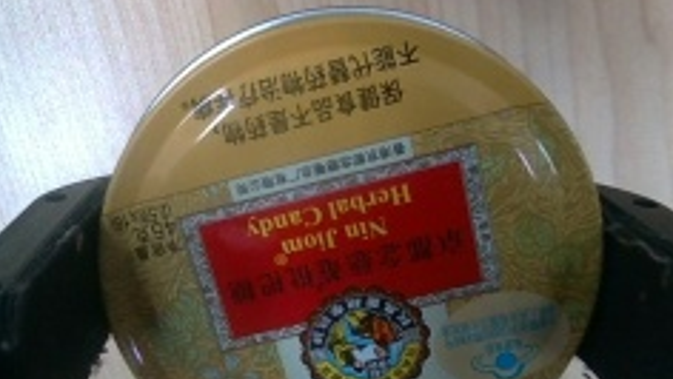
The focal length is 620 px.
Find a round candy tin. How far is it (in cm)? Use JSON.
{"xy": [349, 232], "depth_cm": 8.1}
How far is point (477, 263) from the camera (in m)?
0.082
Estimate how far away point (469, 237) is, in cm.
8.1
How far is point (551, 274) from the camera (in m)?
0.083
